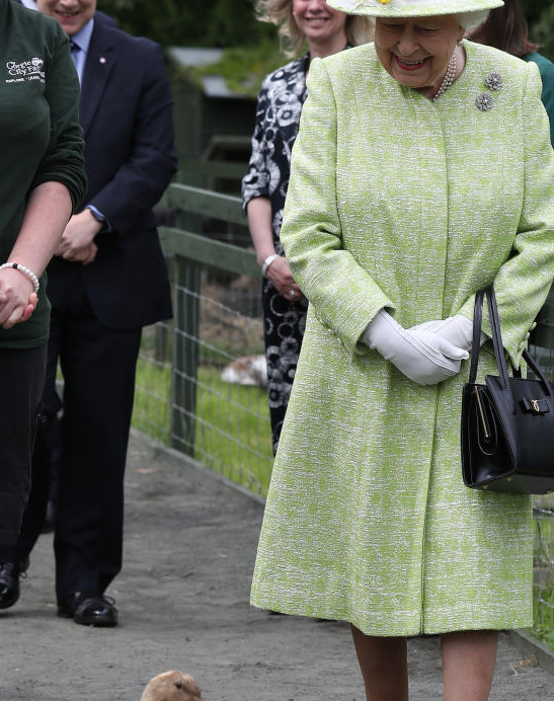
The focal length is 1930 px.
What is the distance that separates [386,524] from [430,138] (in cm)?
90

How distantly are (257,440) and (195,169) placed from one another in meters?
4.19

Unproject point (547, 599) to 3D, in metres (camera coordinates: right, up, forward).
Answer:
(0.89, -0.82, 6.41)

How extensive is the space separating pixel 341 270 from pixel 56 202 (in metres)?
0.68

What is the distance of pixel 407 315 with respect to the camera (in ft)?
14.7

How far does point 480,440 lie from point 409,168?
25.7 inches

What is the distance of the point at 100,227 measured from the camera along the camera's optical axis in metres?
6.54

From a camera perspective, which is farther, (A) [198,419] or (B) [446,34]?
(A) [198,419]

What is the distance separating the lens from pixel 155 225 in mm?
6867

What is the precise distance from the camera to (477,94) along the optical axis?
4.54 m

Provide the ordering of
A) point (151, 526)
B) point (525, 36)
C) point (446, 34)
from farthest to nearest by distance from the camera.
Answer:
point (151, 526) > point (525, 36) > point (446, 34)

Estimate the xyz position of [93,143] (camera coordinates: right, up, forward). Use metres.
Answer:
(-0.63, 0.72, 6.68)

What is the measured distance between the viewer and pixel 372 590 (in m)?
4.46

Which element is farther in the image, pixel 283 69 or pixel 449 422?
pixel 283 69

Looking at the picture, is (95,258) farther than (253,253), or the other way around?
(253,253)

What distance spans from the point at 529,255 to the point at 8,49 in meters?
1.28

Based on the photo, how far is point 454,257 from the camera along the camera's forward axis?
448 centimetres

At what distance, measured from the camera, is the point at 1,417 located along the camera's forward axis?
443 cm

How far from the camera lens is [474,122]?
4.52 metres

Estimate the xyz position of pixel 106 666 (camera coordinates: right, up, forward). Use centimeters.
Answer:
(-53, -99, 604)

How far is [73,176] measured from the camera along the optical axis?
456 centimetres

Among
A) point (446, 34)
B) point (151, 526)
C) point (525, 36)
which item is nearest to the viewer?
point (446, 34)

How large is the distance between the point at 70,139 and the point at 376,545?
47.2 inches
